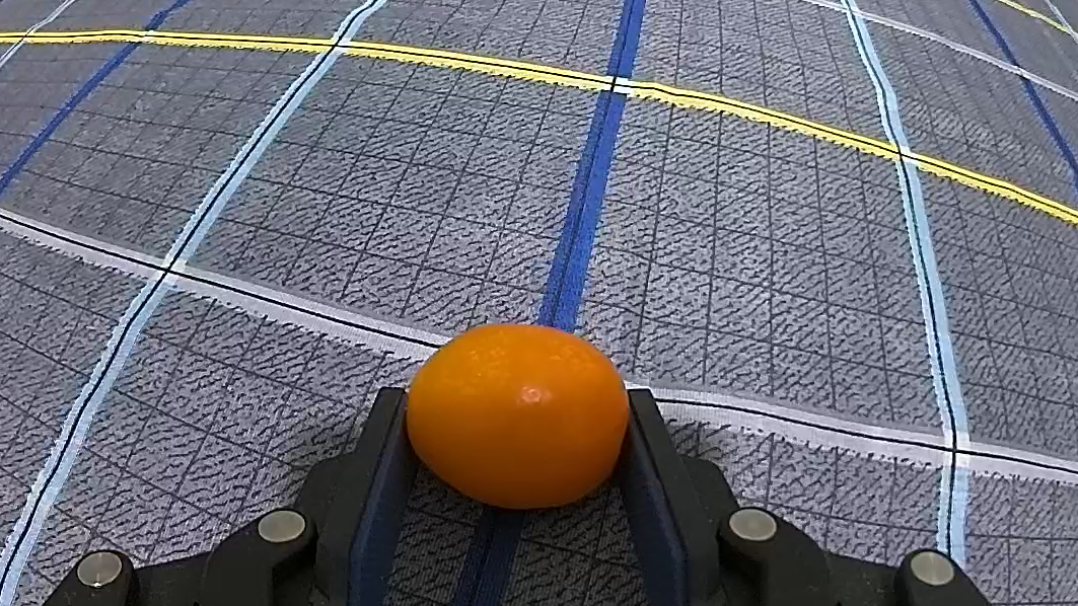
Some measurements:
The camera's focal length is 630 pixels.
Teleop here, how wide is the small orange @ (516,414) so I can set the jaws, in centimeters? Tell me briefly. Best guess: 3.7 cm.
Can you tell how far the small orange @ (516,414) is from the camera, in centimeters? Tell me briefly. 9.5 cm or so.
